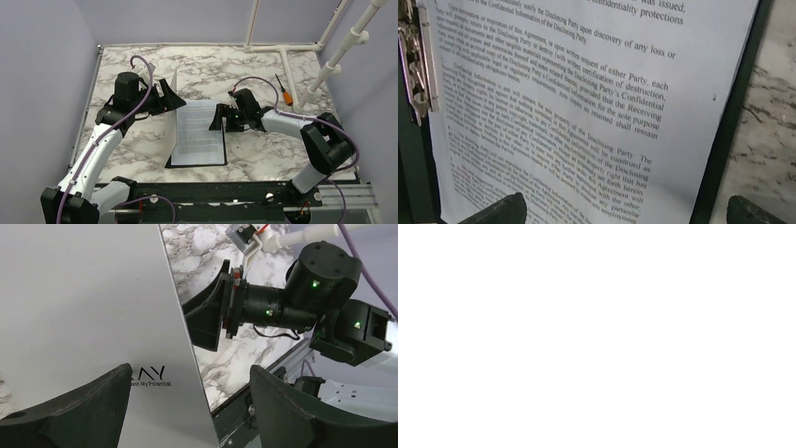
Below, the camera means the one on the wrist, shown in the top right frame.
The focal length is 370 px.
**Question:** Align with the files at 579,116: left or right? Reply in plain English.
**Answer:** Measured against the claw, the files at 579,116 lies left.

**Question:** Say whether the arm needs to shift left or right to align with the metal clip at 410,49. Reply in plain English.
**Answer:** To center on the metal clip at 410,49, the arm must translate left.

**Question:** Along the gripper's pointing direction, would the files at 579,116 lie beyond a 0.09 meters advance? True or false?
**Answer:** false

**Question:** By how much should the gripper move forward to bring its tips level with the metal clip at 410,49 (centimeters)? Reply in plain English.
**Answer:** Counting only the direction the gripper points, the metal clip at 410,49 is ahead of the jaw tips by 13.1 centimeters.

